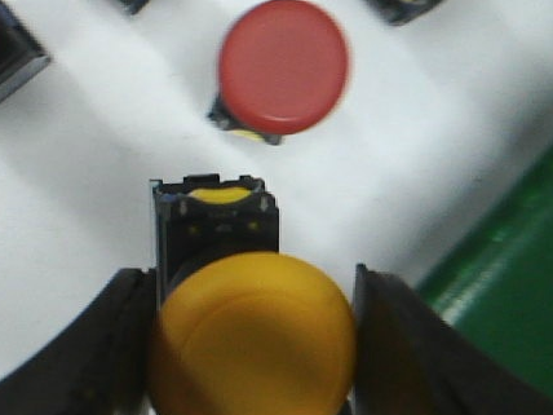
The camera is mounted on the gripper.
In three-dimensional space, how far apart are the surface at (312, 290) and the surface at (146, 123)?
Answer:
15.1cm
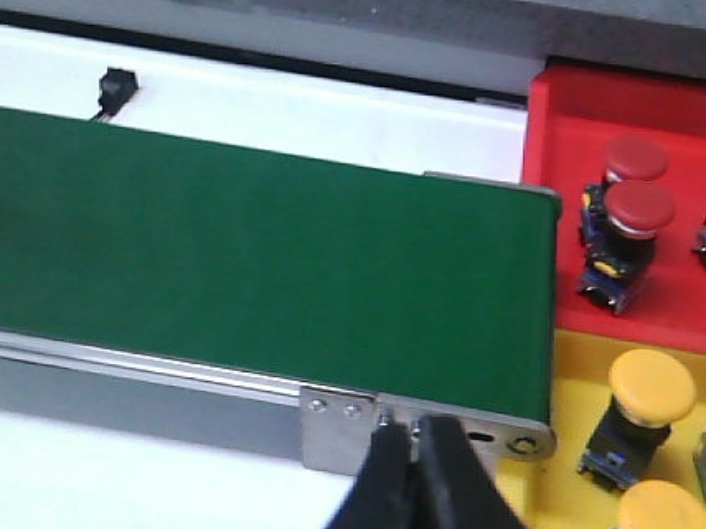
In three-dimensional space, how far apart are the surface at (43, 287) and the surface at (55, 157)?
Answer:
9.4cm
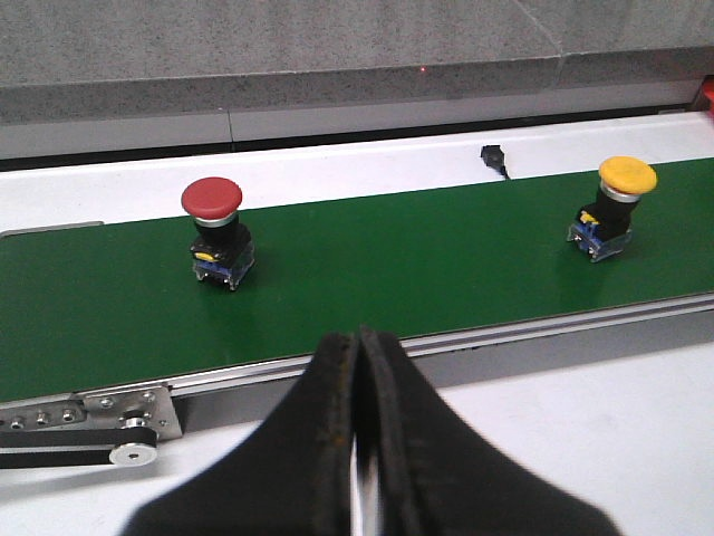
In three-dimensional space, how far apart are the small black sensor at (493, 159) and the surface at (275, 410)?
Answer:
57.4cm
